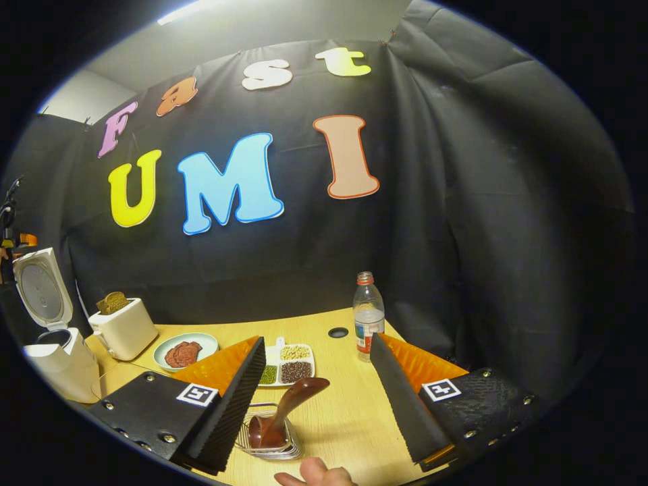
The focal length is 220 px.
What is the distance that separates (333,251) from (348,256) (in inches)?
2.02

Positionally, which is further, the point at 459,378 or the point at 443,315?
the point at 443,315

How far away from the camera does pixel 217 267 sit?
2.039 ft

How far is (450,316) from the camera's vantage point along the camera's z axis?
57.6 cm

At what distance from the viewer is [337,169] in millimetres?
591

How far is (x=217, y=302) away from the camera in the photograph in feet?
2.090

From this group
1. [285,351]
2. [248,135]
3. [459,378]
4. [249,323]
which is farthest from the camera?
[249,323]

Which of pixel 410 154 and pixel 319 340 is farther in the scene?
pixel 410 154

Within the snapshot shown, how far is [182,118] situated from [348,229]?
78.7 centimetres

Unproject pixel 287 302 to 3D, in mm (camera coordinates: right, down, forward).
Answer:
(-115, 214, 653)

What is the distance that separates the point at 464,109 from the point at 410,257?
0.554 metres

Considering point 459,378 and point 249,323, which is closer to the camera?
point 459,378

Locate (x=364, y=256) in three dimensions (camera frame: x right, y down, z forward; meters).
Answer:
(0.122, 0.047, 0.649)

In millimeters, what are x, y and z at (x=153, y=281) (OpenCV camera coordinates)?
(-626, 157, 606)

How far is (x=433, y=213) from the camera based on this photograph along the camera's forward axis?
1.896 ft

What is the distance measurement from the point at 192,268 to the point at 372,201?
2.047 ft

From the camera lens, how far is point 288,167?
59.0 cm

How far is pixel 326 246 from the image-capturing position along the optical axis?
63.1cm

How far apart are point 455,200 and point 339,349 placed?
0.534m

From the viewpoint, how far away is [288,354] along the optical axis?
449 mm

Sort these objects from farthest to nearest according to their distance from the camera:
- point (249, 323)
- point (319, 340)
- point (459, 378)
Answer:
1. point (249, 323)
2. point (319, 340)
3. point (459, 378)

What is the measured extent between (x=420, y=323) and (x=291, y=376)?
1.582 ft

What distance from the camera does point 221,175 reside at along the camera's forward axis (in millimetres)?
587
